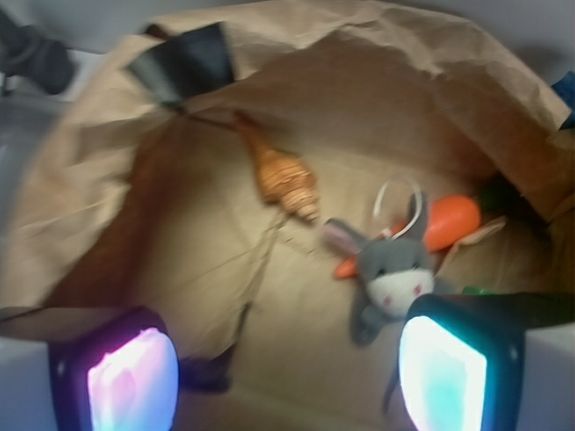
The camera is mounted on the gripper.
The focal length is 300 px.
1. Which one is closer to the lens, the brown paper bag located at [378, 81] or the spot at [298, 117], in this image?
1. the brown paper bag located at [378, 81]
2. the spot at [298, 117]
1. the brown paper bag located at [378, 81]
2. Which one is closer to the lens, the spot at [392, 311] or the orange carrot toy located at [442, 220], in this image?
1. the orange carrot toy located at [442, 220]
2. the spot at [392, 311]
2. the spot at [392, 311]
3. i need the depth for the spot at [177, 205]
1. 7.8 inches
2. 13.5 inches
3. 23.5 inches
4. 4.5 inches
1. 7.8 inches
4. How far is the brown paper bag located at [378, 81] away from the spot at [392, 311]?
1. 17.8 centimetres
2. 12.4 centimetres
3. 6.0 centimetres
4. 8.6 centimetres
2. 12.4 centimetres
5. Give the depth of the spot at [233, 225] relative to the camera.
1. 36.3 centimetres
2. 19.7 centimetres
2. 19.7 centimetres
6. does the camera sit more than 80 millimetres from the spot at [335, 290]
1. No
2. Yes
2. Yes
